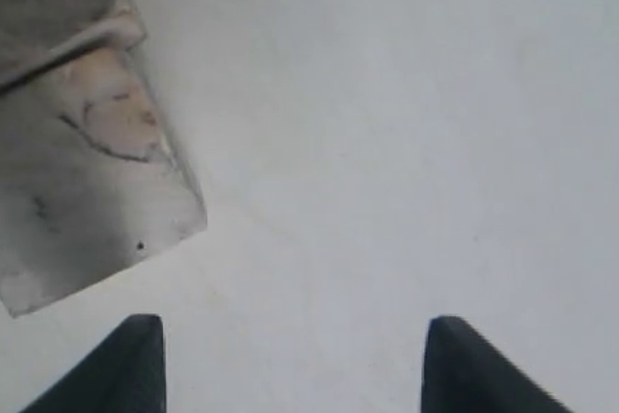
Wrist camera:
### Tool tip moves 2.9 centimeters along its heading. Still short of the smallest cube at [72, 183] afterwards? (yes/no)
No.

### If I want the fingers aimed exactly at the smallest cube at [72, 183], how do I shift them without going forward, in cm? Roughly is fine.
4 centimeters to the left, 3 centimeters up.

